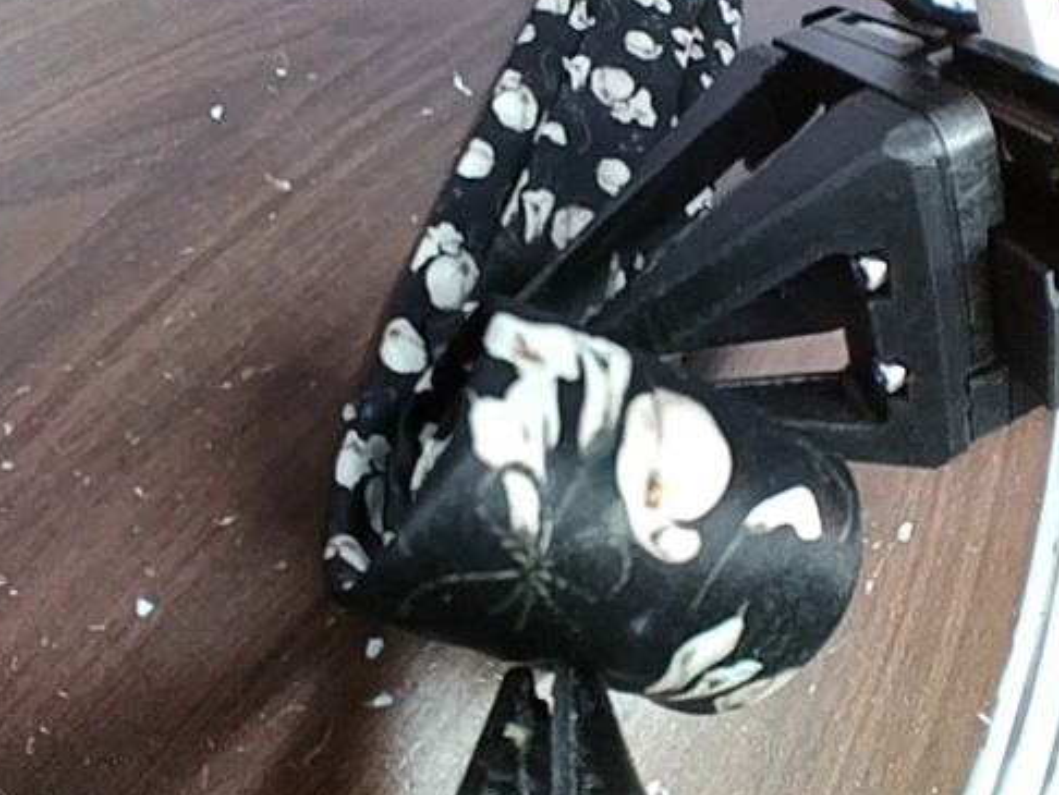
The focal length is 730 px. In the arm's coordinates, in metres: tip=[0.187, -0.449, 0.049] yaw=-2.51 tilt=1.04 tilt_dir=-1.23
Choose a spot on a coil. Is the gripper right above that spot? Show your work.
Coil: pixel (611, 528)
Spot straight below the gripper: (550, 693)
Gap right in the picture: about -0.006 m, after correcting for the viewing angle (in raw pixels, the point is right of the landing spot)
Gap up in the picture: about 0.017 m
Picture right, in the arm's axes = (cos(yaw), sin(yaw)) = (cos(-2.51), sin(-2.51)) = (-0.807, -0.590)
Picture up, in the arm's axes = (-sin(yaw), cos(yaw)) = (0.590, -0.807)
Move = gap right * picture right + gap up * picture up = -0.006 * (-0.807, -0.590) + 0.017 * (0.590, -0.807) = (0.015, -0.010) m
New position = tip + move = (0.187, -0.449) + (0.015, -0.010) = (0.202, -0.459) m
Distance to move = sqrt(0.015^2 + (-0.010)^2) = 0.018 m
Lined up (within 0.02 m)? 0.018 < 0.02, so yes
